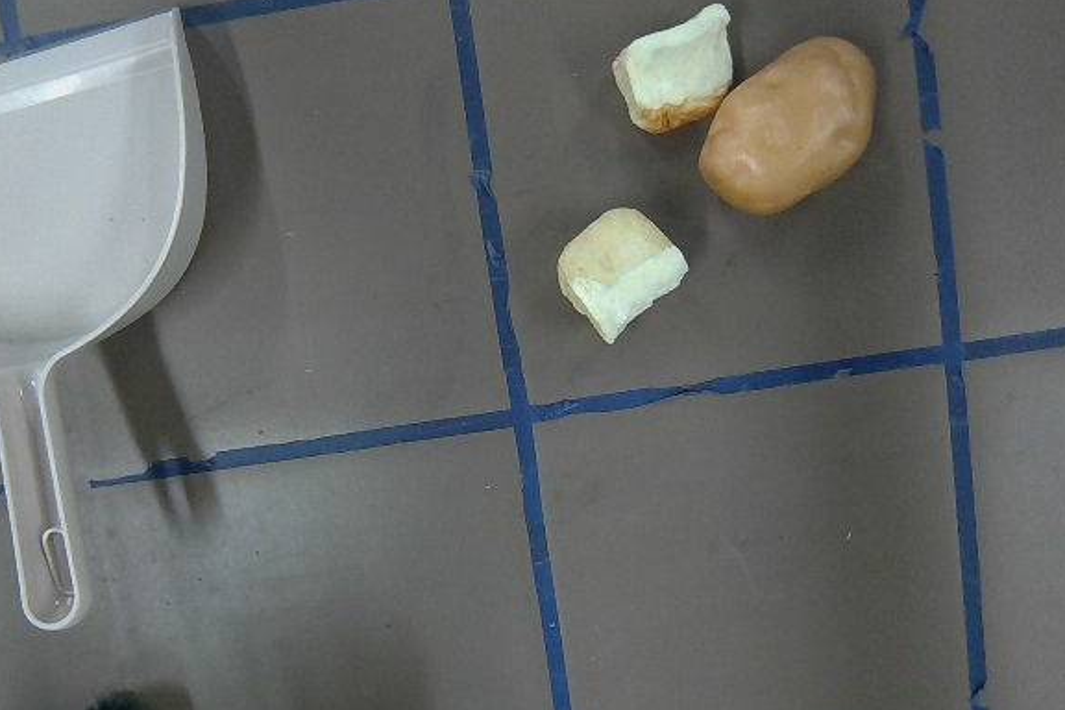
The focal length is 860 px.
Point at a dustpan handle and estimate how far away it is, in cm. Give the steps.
Pixel: (28, 428)
Endpoints: (13, 370), (63, 627)
Size in pixels = √((63 - 13)² + (627 - 370)²) = 262 px
Real size ≈ 12.9 cm
Depth = focal length × real size / size in pixels = 860 × 12.9 / 262 = 42.3 cm
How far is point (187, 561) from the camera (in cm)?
49.7
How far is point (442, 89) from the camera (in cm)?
46.1
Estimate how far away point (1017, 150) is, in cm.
45.4
